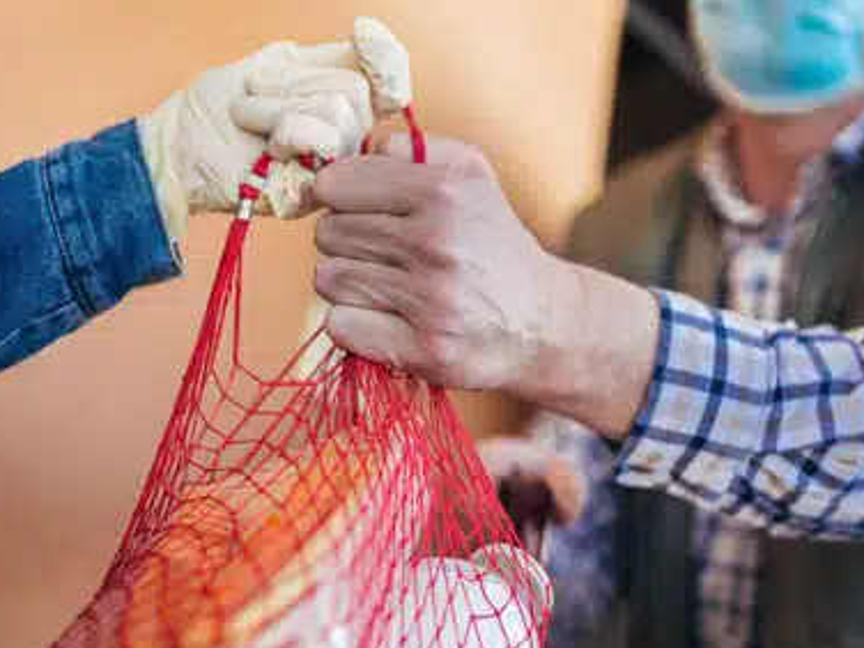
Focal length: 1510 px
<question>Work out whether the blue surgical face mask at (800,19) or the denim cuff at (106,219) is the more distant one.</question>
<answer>The blue surgical face mask.</answer>
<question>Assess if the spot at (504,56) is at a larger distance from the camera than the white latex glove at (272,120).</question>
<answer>Yes.</answer>
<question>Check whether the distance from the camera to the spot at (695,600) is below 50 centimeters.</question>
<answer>No.</answer>
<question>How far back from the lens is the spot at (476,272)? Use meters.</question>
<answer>0.749 meters.</answer>
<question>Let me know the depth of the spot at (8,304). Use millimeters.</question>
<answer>740 millimeters.</answer>
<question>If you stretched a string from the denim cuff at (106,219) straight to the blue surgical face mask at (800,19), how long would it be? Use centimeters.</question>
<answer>66.1 centimeters.</answer>
